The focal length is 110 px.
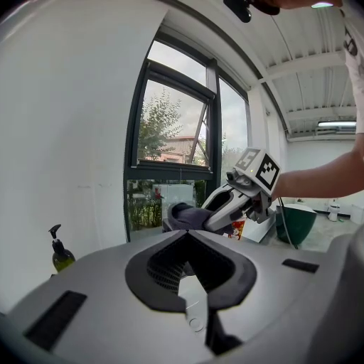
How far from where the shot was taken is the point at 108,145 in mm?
308

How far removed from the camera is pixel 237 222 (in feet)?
1.409

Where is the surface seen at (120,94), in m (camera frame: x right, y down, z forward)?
(-0.233, -0.318, 0.298)

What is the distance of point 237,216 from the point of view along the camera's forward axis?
0.597ft

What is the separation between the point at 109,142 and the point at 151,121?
0.497 metres

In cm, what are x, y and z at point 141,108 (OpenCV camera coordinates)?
(-26.4, -46.4, 57.8)

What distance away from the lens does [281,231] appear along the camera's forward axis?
1.378 meters

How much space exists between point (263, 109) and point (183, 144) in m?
1.499

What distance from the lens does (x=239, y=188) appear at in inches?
7.96

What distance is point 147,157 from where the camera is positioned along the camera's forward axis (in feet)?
2.306

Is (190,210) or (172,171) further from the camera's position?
(172,171)

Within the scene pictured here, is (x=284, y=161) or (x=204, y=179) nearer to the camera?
(x=204, y=179)

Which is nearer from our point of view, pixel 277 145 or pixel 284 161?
pixel 277 145

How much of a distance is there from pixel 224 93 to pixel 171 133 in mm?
1187

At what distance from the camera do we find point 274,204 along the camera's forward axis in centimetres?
181.9

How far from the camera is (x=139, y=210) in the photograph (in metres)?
0.810

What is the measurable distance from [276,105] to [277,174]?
3095 mm

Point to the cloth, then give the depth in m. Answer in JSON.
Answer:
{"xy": [185, 216], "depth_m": 0.194}
